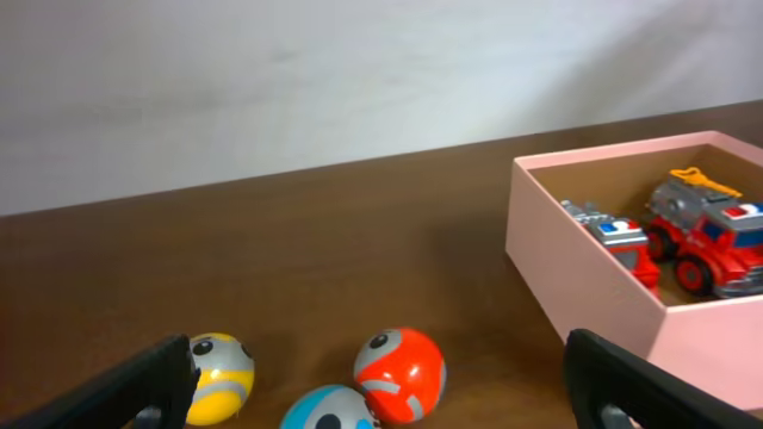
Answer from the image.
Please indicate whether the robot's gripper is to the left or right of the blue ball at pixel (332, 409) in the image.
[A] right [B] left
[A]
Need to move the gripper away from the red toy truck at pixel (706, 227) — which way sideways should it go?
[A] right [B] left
[B]
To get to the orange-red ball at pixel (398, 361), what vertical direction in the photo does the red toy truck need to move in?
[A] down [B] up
[A]
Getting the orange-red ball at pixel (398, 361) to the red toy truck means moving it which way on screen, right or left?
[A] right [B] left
[A]
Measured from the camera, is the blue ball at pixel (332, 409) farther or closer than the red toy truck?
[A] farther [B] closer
[B]
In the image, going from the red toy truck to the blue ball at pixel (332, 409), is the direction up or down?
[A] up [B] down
[B]
